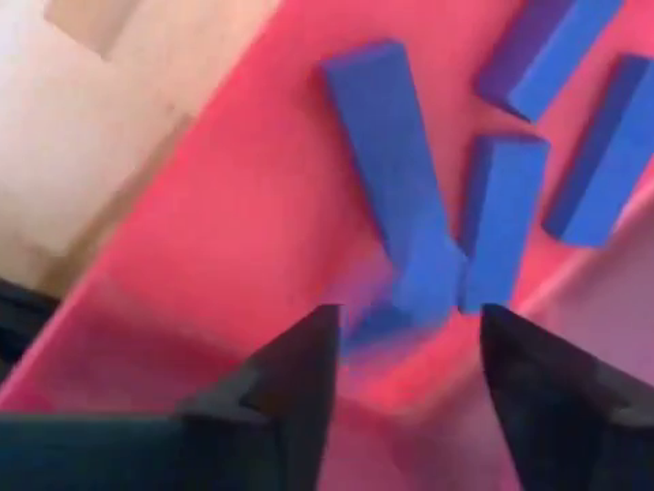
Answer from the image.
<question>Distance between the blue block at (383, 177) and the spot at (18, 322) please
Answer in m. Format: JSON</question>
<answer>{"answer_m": 0.134}</answer>
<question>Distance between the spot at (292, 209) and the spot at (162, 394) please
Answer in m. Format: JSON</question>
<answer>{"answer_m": 0.078}</answer>
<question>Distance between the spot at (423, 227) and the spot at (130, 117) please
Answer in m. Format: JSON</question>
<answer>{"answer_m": 0.103}</answer>
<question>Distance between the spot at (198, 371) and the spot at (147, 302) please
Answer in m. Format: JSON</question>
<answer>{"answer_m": 0.033}</answer>
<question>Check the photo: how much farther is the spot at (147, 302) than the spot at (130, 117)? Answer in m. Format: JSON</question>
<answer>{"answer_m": 0.028}</answer>
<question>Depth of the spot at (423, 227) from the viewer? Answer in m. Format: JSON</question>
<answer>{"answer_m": 0.157}</answer>
